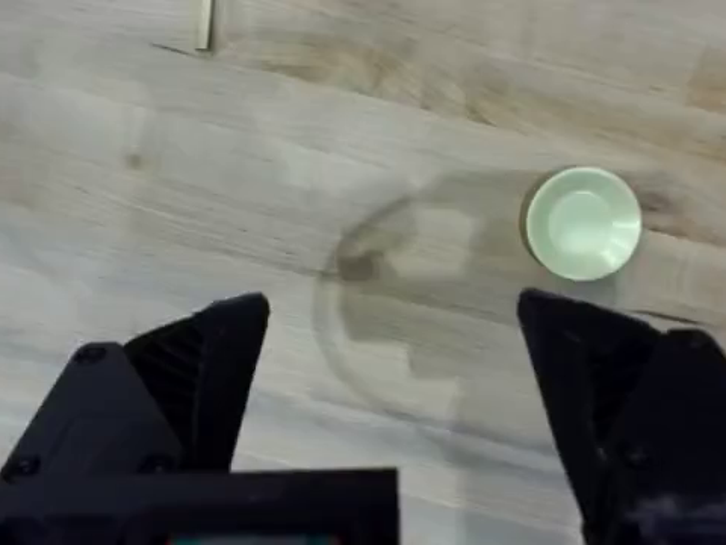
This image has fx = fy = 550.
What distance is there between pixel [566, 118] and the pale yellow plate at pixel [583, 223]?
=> 3.0 in
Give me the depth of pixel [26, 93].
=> 16.2 in
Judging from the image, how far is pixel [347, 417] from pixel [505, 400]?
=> 4.7 in
